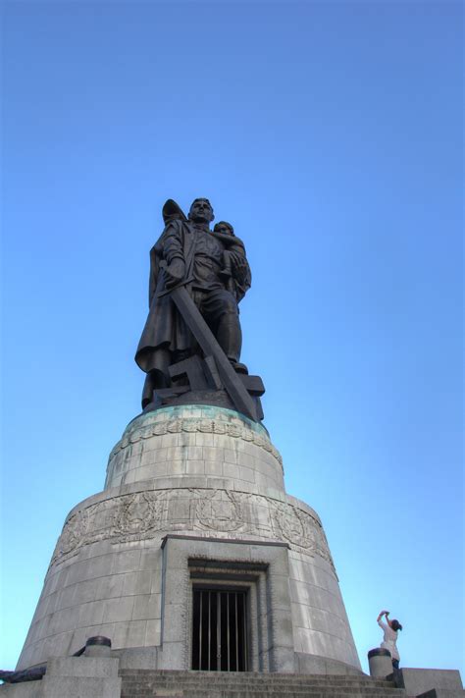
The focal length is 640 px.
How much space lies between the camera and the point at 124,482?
16203mm

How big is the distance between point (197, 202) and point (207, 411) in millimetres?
9472

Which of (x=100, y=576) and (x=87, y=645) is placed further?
(x=100, y=576)

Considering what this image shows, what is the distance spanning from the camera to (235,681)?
10.4m

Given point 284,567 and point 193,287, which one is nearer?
point 284,567

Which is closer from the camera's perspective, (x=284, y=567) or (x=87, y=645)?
(x=87, y=645)

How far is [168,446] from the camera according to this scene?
16.4 meters

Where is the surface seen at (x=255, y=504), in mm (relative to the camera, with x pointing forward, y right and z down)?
(14938, 538, 3618)

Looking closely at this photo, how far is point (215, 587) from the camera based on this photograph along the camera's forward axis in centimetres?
1355

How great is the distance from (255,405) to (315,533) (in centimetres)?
438

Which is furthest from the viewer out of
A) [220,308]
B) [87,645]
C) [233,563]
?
[220,308]

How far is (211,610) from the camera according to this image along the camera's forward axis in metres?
13.8

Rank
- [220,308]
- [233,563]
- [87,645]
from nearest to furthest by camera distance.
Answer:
[87,645] → [233,563] → [220,308]

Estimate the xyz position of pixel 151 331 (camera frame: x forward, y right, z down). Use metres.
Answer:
(20.33, -2.57, -0.56)

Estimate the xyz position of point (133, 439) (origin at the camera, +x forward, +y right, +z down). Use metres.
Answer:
(17.17, -2.65, 2.42)

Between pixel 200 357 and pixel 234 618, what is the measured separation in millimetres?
7975

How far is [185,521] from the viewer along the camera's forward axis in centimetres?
1409

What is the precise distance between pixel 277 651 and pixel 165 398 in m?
7.96

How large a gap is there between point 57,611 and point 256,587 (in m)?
4.36

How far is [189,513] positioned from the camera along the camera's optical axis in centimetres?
1424

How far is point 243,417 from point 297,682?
7.93 m

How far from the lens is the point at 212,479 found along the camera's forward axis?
1504 centimetres

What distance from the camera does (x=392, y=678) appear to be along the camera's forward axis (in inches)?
442
